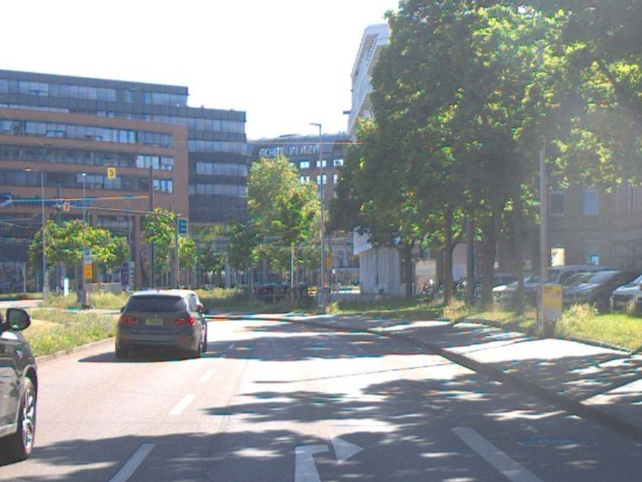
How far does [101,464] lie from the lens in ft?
39.3

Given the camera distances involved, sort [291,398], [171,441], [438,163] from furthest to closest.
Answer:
[438,163], [291,398], [171,441]

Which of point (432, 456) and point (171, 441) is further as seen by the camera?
point (171, 441)

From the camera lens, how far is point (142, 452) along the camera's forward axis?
42.6 feet

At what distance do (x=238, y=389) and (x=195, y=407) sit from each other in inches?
135

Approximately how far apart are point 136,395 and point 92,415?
3179mm

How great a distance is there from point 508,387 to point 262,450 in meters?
9.34

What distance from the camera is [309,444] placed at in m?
13.5

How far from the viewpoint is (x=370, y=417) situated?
54.0 feet

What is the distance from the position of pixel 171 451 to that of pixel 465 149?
98.7 feet

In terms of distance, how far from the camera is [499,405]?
18216 millimetres

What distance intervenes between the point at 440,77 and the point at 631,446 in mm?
29893

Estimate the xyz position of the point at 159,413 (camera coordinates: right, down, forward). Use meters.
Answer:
(-2.02, 2.05, 16.96)

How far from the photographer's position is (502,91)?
4137 centimetres

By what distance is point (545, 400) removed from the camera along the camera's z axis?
1884 cm

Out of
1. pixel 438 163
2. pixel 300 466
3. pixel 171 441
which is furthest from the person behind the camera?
pixel 438 163

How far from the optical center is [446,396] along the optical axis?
1962 cm

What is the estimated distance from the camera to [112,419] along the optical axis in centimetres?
1610

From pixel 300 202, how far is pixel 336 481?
61.9 meters

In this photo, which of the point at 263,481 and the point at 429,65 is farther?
the point at 429,65

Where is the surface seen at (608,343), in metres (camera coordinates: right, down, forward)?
(5.99, 2.02, 27.92)

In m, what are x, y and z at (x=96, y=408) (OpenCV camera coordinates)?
(-2.89, 2.05, 17.53)
